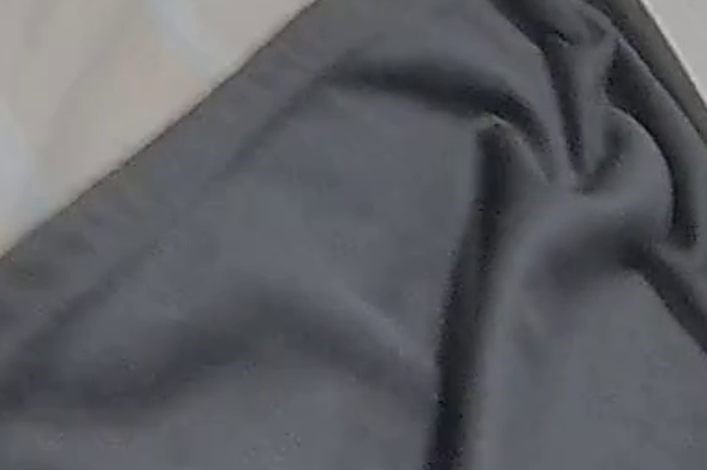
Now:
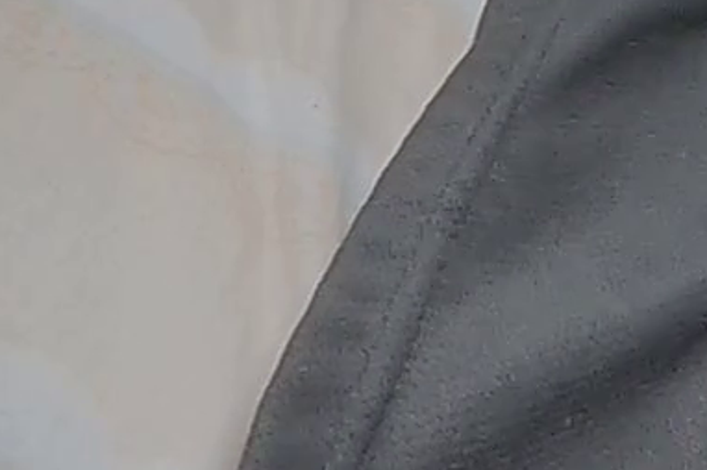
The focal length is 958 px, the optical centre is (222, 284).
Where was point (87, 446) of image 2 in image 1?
out of view
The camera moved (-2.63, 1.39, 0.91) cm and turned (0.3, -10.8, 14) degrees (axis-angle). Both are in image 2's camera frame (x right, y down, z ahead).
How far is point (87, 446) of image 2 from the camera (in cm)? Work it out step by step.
In image 1: out of view, so can't triangulate
Depth by eye ≈ 13.5 cm
